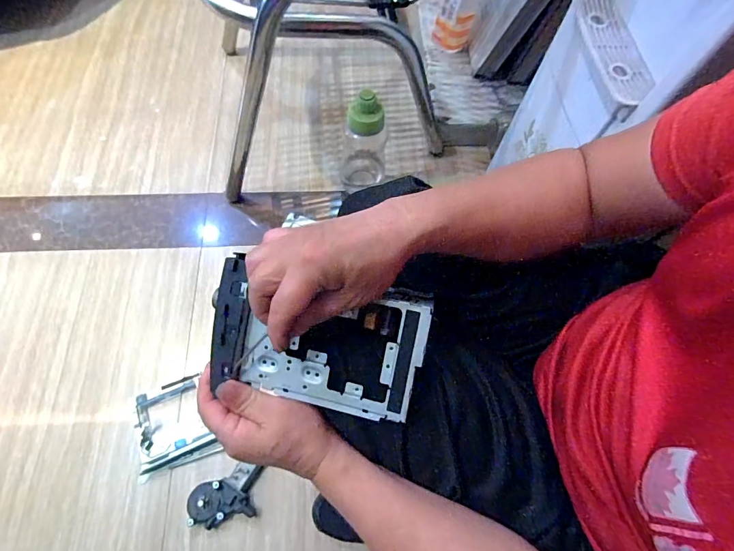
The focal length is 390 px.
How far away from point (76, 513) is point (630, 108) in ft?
3.65

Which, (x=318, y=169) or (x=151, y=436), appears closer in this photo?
(x=151, y=436)

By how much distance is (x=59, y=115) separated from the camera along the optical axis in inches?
42.08

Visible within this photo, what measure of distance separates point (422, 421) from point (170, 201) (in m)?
0.88

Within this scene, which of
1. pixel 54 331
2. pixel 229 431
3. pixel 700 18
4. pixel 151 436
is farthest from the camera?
pixel 54 331

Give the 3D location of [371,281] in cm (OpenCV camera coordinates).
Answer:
(0.3, 0.4, 29.4)

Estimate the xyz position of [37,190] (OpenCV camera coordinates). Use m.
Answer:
(-0.823, -0.212, 0.981)

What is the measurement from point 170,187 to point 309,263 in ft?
2.95

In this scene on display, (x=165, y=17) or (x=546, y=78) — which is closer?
(x=546, y=78)

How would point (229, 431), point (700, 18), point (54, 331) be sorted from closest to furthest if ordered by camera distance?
1. point (229, 431)
2. point (700, 18)
3. point (54, 331)

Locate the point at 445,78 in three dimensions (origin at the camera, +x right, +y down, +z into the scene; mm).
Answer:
(220, -554, 1105)

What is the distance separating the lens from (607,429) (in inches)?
12.86

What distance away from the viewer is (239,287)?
333 mm

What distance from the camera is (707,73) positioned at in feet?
1.39

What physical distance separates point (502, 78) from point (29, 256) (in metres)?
1.28

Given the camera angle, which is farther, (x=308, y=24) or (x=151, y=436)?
(x=151, y=436)

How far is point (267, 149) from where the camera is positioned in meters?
1.05

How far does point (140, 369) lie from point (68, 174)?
1.860 feet

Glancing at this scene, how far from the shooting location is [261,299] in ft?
1.00

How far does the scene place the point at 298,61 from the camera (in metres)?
1.21

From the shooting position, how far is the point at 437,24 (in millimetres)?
1101

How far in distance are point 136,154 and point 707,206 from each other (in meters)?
1.18

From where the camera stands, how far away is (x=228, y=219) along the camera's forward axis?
37.98 inches
